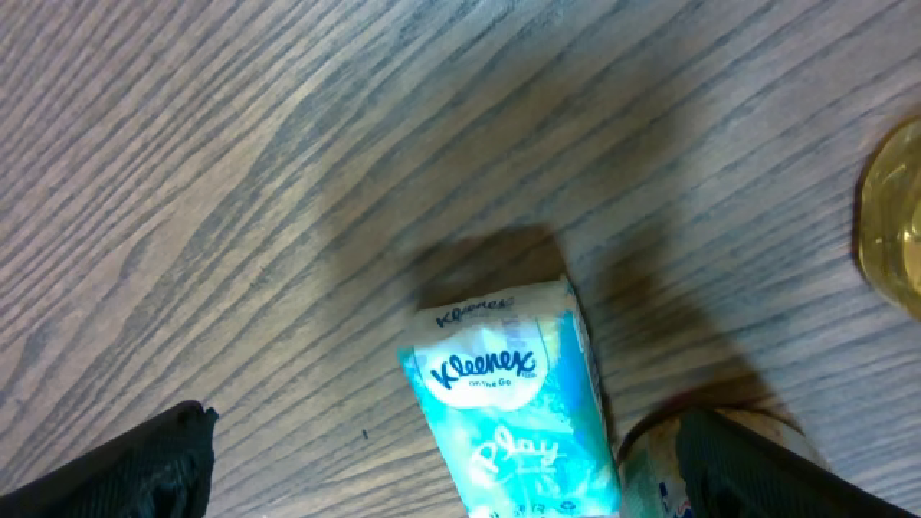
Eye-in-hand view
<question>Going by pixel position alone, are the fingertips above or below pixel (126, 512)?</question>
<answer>Above.</answer>
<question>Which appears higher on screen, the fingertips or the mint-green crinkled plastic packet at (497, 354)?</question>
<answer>The mint-green crinkled plastic packet at (497, 354).</answer>
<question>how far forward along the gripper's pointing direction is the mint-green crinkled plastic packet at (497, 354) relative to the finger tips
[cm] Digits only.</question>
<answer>3.4</answer>
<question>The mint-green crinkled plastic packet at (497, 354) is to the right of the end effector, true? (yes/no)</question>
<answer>Yes.</answer>
